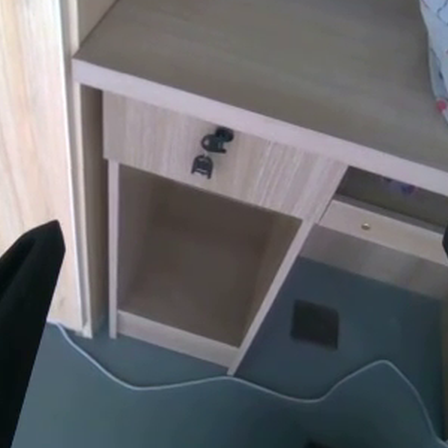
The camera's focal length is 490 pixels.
The real-world length of the locked drawer at (271,176) comes to approximately 28.6 cm.
The z-distance from the camera to the locked drawer at (271,176) is 59.2 cm.
